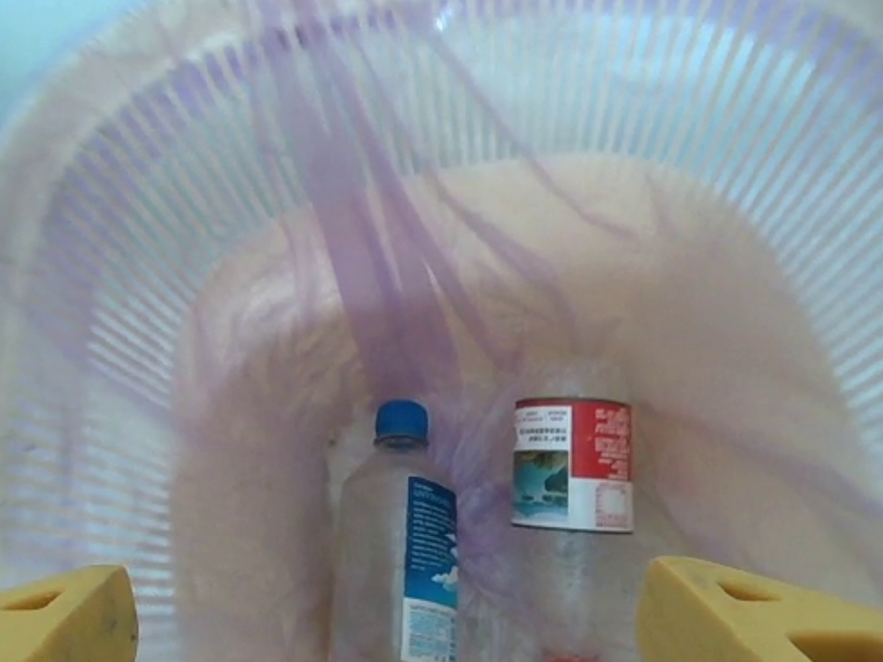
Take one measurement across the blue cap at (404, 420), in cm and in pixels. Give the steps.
Real span ≈ 3.0 cm
Edge pixels: (374, 420), (427, 420)
Span in the image = 427 - 374 = 53 px
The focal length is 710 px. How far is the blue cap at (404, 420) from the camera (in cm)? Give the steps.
Depth = focal length * real span / span in the image = 710 * 3.0 / 53 = 40.2 cm
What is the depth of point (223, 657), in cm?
24.7
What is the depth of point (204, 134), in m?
0.226
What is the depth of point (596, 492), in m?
0.353
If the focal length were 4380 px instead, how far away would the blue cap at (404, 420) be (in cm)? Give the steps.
Depth = focal length * real span / span in the image = 4380 * 3.0 / 53 = 247.9 cm
